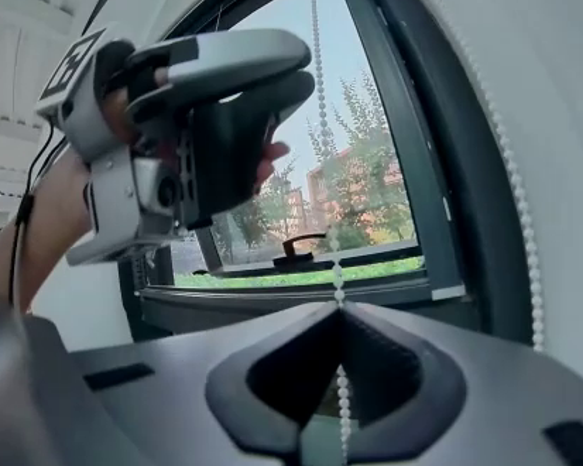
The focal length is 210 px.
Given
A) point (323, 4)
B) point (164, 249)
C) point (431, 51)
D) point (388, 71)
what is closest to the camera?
point (431, 51)

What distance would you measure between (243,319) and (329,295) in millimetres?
161

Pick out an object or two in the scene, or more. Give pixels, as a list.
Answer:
- thin white beaded pull chain (316, 54)

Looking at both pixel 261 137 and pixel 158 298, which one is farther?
pixel 158 298

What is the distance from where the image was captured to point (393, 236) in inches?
16.55

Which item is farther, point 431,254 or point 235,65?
point 431,254

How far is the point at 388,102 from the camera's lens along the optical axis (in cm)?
18.8

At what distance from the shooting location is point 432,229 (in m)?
0.173

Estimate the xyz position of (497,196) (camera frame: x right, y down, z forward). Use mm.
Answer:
(154, -22, 113)

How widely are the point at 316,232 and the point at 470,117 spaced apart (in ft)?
1.360

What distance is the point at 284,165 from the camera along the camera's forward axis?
0.528m

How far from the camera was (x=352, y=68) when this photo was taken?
1.211 feet

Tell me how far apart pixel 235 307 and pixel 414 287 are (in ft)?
0.815

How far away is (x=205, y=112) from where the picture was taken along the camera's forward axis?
0.139 m

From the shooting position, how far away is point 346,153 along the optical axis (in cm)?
42.8

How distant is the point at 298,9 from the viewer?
15.33 inches

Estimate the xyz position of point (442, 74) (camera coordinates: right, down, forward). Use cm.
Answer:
(13.0, -14.1, 12.5)

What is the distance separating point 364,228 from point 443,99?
1.111 ft
